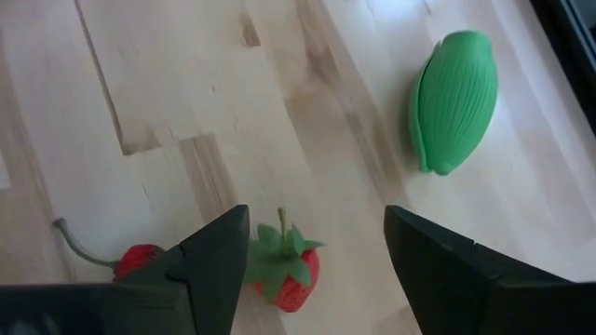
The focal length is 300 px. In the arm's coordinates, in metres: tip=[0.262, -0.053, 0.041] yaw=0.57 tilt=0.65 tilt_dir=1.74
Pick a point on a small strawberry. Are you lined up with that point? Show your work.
Small strawberry: at (286, 275)
Going straight down, the gripper lands at: (283, 225)
Gap right in the picture ≈ -0.008 m
Gap up in the picture ≈ -0.022 m
Picture right, in the arm's axes = (cos(yaw), sin(yaw)) = (cos(0.57), sin(0.57)) = (0.842, 0.540)
Picture up, in the arm's axes = (-sin(yaw), cos(yaw)) = (-0.540, 0.842)
Move = gap right × picture right + gap up × picture up = -0.008 × (0.842, 0.540) + (-0.022) × (-0.540, 0.842) = (0.005, -0.023) m
Goal = tip + move = (0.262, -0.053) + (0.005, -0.023) = (0.267, -0.076) m
Length of the move = √(0.005² + (-0.023)²) = 0.024 m
Lined up (within 0.02 m)? 0.024 ≥ 0.02, so no
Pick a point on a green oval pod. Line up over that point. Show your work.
Green oval pod: at (454, 100)
Going straight down, the gripper lands at: (283, 225)
Gap right in the picture ≈ 0.094 m
Gap up in the picture ≈ 0.073 m
Picture right, in the arm's axes = (cos(yaw), sin(yaw)) = (cos(0.57), sin(0.57)) = (0.842, 0.540)
Picture up, in the arm's axes = (-sin(yaw), cos(yaw)) = (-0.540, 0.842)
Move = gap right × picture right + gap up × picture up = 0.094 × (0.842, 0.540) + 0.073 × (-0.540, 0.842) = (0.040, 0.112) m
Goal = tip + move = (0.262, -0.053) + (0.040, 0.112) = (0.302, 0.059) m
Length of the move = √(0.040² + 0.112²) = 0.119 m
Lined up already (within 0.02 m)? 0.119 ≥ 0.02, so no
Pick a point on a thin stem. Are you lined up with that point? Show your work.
Thin stem: at (80, 251)
Going straight down, the gripper lands at: (283, 225)
Gap right in the picture ≈ -0.093 m
Gap up in the picture ≈ -0.014 m
Picture right, in the arm's axes = (cos(yaw), sin(yaw)) = (cos(0.57), sin(0.57)) = (0.842, 0.540)
Picture up, in the arm's axes = (-sin(yaw), cos(yaw)) = (-0.540, 0.842)
Move = gap right × picture right + gap up × picture up = -0.093 × (0.842, 0.540) + (-0.014) × (-0.540, 0.842) = (-0.071, -0.062) m
Goal = tip + move = (0.262, -0.053) + (-0.071, -0.062) = (0.191, -0.115) m
Length of the move = √((-0.071)² + (-0.062)²) = 0.094 m
Lined up (within 0.02 m)? 0.094 ≥ 0.02, so no
